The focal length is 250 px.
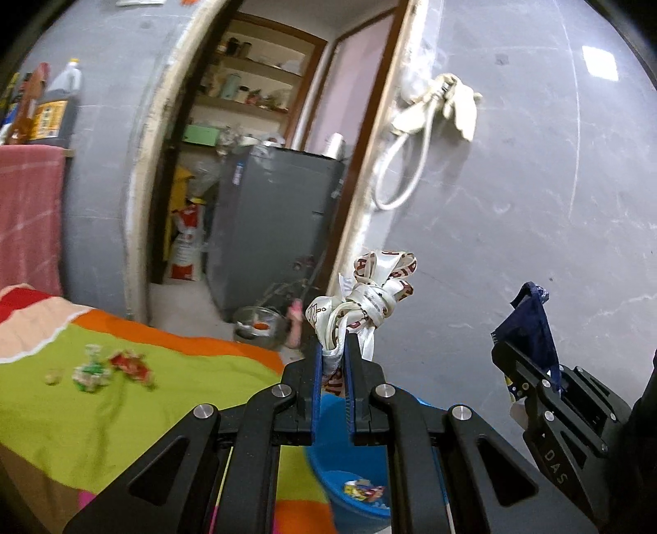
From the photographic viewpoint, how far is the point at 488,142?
1.834 feet

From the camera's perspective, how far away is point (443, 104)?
1.984ft

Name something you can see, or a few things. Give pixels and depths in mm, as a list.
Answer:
- grey wall [534, 173]: 450 mm
- bedspread [136, 411]: 171 mm

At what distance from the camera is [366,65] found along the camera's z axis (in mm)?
1087

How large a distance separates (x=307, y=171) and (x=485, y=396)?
1.103m

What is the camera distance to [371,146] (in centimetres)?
79.5

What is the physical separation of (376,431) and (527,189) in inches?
27.61

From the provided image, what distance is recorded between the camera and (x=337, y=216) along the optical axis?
3.083ft

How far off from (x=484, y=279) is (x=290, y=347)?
864mm

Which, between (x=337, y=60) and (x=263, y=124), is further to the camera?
(x=263, y=124)

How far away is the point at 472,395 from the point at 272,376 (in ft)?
1.904

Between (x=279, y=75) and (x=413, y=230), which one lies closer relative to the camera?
(x=413, y=230)

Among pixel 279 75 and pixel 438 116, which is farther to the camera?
pixel 279 75

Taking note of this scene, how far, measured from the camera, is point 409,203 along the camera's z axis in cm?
83.3

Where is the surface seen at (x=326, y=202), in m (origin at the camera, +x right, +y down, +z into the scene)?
(-0.018, -0.358, 1.184)

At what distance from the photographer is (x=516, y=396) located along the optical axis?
0.112 metres

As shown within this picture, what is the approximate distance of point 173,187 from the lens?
3.918 feet

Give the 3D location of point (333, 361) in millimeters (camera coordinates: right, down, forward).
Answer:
(1, 37, 106)
